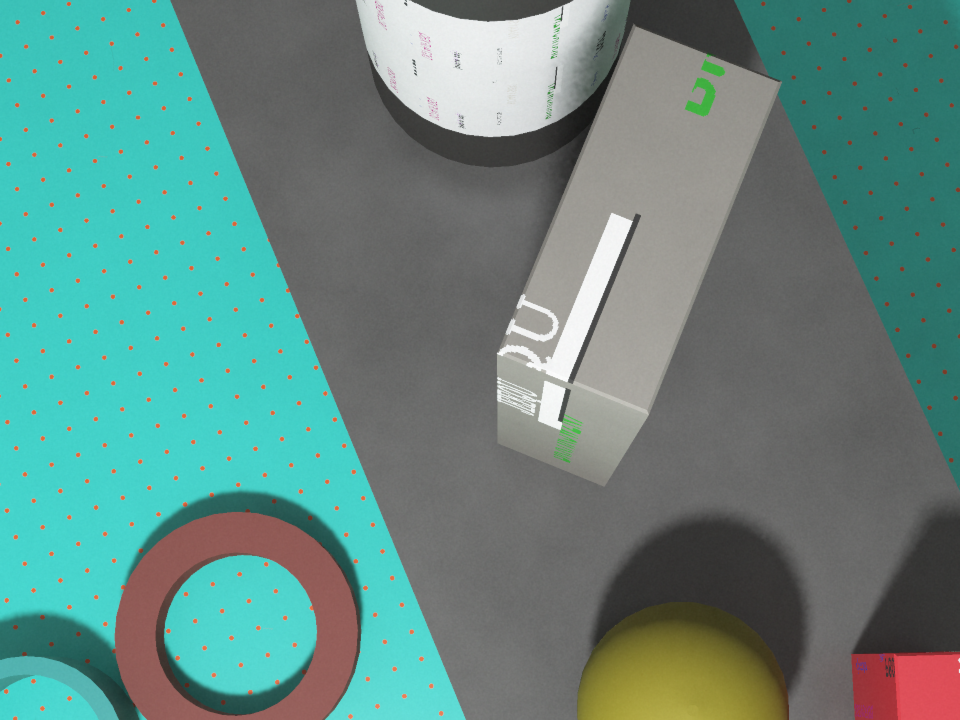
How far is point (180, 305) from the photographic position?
0.950 m

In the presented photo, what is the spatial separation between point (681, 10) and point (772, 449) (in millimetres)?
158

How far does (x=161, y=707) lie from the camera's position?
89.6 cm

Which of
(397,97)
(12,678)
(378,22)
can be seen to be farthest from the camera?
(12,678)

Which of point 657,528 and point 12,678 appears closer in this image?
point 657,528

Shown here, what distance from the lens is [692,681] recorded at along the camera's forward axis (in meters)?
0.576

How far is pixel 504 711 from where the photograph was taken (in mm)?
640

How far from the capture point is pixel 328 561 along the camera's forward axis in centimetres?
90.6

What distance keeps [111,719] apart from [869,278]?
421 millimetres

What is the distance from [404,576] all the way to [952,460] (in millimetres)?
273

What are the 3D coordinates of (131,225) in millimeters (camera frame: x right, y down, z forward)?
(-174, -67, 956)

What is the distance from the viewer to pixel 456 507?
25.62 inches

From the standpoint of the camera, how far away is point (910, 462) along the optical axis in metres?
0.652

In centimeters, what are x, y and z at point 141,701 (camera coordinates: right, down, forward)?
(-15.8, 16.0, 89.7)

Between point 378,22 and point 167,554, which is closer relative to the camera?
point 378,22

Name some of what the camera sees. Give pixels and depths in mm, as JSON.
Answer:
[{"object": "box", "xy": [627, 253], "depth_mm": 463}]

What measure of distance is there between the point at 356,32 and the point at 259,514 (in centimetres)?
30.6

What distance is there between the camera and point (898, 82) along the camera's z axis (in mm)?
964
